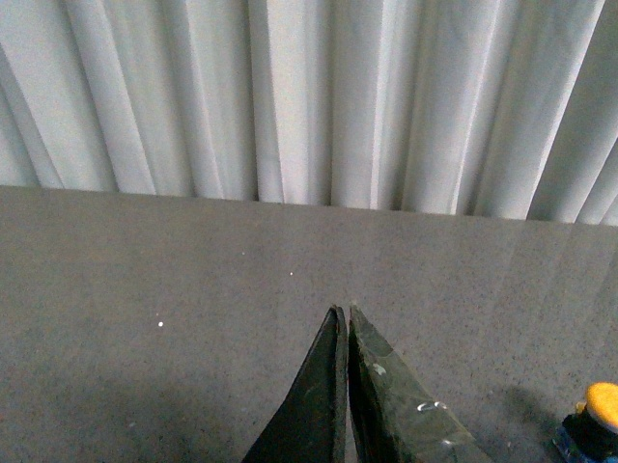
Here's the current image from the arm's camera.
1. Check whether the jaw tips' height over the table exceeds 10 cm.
yes
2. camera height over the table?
roughly 31.3 cm
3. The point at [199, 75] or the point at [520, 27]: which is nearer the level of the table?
the point at [199, 75]
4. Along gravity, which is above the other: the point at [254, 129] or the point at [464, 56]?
the point at [464, 56]
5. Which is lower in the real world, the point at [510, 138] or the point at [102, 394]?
the point at [102, 394]
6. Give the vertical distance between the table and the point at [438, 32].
roughly 28.9 cm
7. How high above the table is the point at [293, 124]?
roughly 15.4 cm
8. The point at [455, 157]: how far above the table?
roughly 10.9 cm
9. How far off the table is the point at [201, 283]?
roughly 0.0 cm
